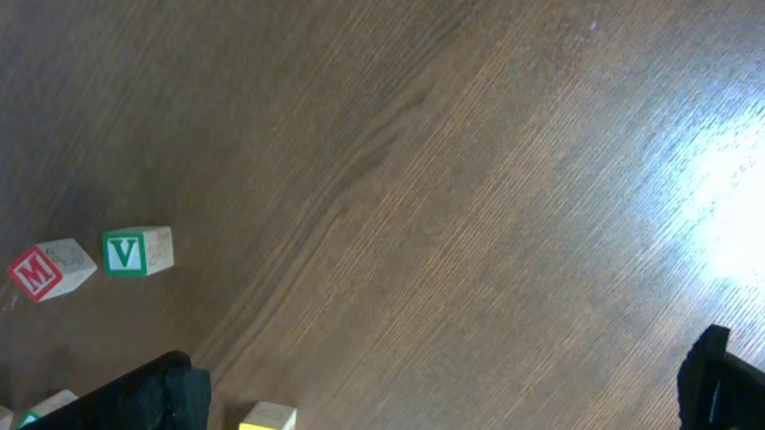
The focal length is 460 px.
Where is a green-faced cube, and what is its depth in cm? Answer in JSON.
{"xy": [137, 248], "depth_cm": 30.4}
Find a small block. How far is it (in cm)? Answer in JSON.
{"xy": [50, 271], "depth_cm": 31.0}
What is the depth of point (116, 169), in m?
0.330
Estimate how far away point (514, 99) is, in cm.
30.3
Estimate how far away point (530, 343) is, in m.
0.321
